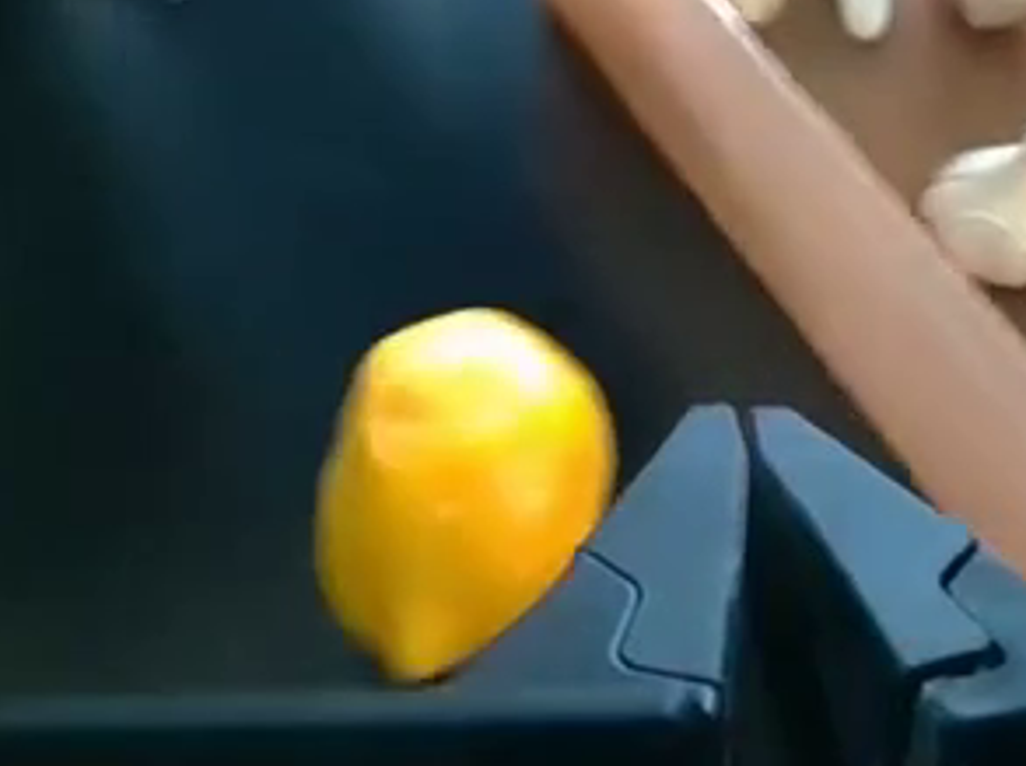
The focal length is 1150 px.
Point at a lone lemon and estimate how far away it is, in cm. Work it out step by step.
Pixel: (456, 487)
Endpoints: (327, 603), (572, 358)
Apparent size = √((572 − 327)² + (603 − 358)²) = 346 px
True size ≈ 6.0 cm
Depth = focal length × true size / apparent size = 1150 × 6.0 / 346 = 19.9 cm
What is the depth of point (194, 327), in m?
0.259
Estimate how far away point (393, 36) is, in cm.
33.0
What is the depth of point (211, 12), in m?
0.332
